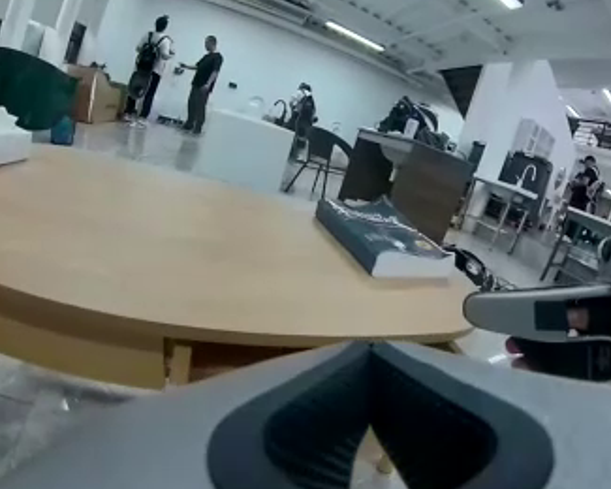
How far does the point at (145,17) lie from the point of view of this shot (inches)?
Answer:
148.0 in
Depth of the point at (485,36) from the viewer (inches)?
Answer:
106.8 in
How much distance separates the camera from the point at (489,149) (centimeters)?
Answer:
315.4 cm
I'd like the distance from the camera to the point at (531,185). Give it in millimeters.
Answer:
2687 mm
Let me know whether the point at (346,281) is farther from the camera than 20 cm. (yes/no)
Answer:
yes
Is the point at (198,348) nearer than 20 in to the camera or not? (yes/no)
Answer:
yes
